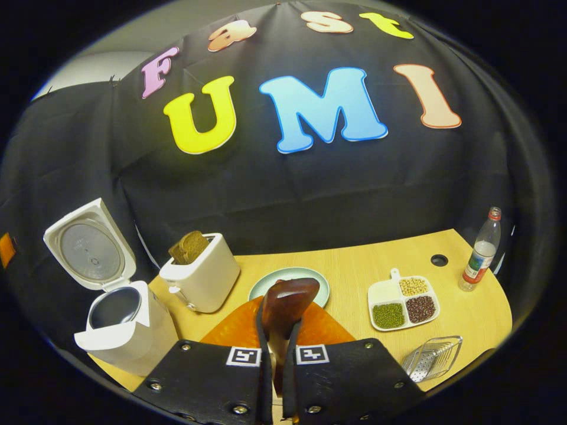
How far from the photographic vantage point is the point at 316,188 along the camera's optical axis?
0.568 meters

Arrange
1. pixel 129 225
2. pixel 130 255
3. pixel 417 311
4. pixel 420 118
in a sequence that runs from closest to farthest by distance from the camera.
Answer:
1. pixel 417 311
2. pixel 130 255
3. pixel 420 118
4. pixel 129 225

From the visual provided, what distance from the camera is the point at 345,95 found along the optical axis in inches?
17.53

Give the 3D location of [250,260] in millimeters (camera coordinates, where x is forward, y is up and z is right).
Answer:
(633, -187, -113)

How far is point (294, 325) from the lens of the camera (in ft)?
0.283

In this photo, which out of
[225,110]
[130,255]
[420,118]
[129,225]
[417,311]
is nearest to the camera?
[417,311]

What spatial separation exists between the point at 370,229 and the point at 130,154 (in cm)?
106.8

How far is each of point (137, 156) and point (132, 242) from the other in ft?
1.541

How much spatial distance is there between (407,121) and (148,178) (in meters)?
1.026

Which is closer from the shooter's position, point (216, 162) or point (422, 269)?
point (422, 269)

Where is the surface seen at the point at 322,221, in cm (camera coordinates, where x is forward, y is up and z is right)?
(60.1, -3.1, 12.5)

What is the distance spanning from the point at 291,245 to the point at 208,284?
1.124ft

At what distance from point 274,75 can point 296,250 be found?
689 millimetres

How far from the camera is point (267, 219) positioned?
25.36 inches

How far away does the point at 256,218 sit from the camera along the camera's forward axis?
0.652 metres

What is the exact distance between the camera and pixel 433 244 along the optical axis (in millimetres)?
425

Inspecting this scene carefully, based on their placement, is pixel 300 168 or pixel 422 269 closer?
pixel 422 269

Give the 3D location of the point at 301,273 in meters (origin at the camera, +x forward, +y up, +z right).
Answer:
(0.485, -0.184, 0.050)

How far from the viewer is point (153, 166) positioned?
0.657 metres

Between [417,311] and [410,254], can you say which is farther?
[410,254]

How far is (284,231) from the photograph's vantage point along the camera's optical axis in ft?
2.122

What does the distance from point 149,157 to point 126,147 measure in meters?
0.191

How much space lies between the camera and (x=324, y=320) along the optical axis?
9.2 cm
